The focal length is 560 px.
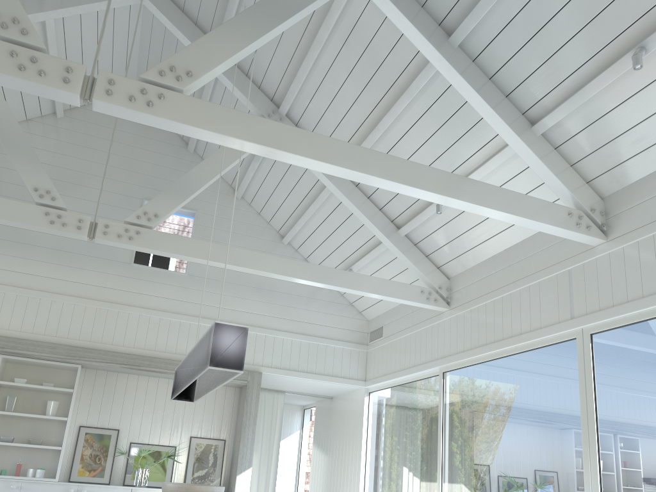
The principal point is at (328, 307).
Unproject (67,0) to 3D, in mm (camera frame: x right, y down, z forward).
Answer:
(-2726, -3220, 5911)

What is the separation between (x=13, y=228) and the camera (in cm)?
732

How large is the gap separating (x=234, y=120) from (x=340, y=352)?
211 inches

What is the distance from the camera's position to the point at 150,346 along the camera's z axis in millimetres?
7593

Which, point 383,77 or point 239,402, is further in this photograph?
point 239,402

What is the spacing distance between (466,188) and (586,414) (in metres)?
2.07

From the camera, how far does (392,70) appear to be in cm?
518

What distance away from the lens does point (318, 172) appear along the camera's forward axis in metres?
6.56

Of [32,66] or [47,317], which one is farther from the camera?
[47,317]

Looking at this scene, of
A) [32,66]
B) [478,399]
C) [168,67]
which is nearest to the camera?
[32,66]

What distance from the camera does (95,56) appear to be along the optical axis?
346 centimetres

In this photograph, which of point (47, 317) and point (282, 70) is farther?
point (47, 317)

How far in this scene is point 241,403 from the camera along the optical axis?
7.96 meters

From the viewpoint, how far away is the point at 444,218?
616 cm

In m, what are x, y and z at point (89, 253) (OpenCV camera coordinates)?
(-3.21, -0.73, 7.59)

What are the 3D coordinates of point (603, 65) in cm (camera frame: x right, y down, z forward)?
(195, -172, 401)

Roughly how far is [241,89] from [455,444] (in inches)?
183

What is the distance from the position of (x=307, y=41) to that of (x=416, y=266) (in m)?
2.72

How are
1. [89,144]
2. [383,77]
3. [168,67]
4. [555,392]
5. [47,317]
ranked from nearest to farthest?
[168,67]
[555,392]
[383,77]
[47,317]
[89,144]

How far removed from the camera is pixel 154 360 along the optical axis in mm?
7483

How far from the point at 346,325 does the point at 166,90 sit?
5.62 metres

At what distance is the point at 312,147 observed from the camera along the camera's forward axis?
382 cm

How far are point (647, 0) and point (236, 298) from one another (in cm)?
599
